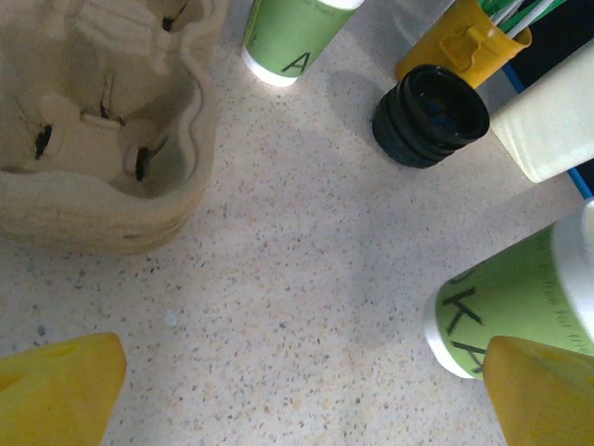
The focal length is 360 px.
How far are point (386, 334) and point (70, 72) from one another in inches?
10.45

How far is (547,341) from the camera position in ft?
0.535

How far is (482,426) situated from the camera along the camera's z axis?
0.937 ft

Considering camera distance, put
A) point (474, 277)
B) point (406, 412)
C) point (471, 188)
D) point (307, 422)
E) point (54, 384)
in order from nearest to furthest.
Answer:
point (54, 384), point (474, 277), point (307, 422), point (406, 412), point (471, 188)

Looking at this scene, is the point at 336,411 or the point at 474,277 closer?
the point at 474,277

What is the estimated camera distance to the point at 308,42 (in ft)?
0.953

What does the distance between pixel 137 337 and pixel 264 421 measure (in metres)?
0.089

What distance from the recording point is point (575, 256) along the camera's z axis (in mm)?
153

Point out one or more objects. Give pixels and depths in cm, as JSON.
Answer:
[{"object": "held cup", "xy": [520, 297], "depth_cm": 17.1}]

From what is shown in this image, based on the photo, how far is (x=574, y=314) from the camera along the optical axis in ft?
0.496

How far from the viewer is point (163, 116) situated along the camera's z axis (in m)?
0.202

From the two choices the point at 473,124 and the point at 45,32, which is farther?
the point at 473,124

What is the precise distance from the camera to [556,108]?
1.468 feet

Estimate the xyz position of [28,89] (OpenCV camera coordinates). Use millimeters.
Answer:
(-124, -61, 165)

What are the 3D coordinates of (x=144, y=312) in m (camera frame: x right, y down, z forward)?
(-0.088, 0.052, 0.208)

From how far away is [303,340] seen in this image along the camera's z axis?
24.7cm

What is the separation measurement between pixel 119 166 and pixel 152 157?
0.061ft
